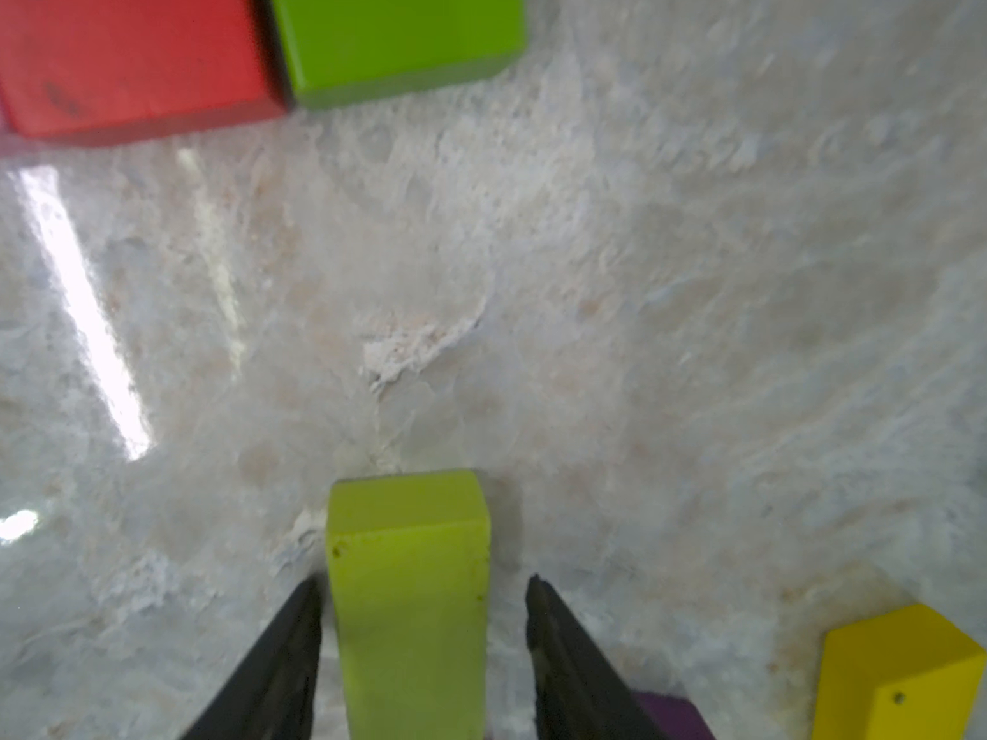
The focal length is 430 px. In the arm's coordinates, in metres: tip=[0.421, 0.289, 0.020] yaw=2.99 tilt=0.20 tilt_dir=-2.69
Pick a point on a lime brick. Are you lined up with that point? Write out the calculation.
Lime brick: pixel (407, 591)
Spot straight below the gripper: (432, 602)
Gap right in the image ~ -0.006 m
Gap up in the image ~ 0.014 m
Image right, in the arm's axes = (cos(yaw), sin(yaw)) = (cos(2.99), sin(2.99)) = (-0.989, 0.151)
Image up, in the arm's axes = (-sin(yaw), cos(yaw)) = (-0.151, -0.989)
Move = gap right * image right + gap up * image up = -0.006 * (-0.989, 0.151) + 0.014 * (-0.151, -0.989) = (0.004, -0.015) m
Target = tip + move = (0.421, 0.289) + (0.004, -0.015) = (0.425, 0.274) m
Distance to move = sqrt(0.004**2 + (-0.015)**2) = 0.016 m
Lined up (within 0.02 m)? 0.016 < 0.02, so yes
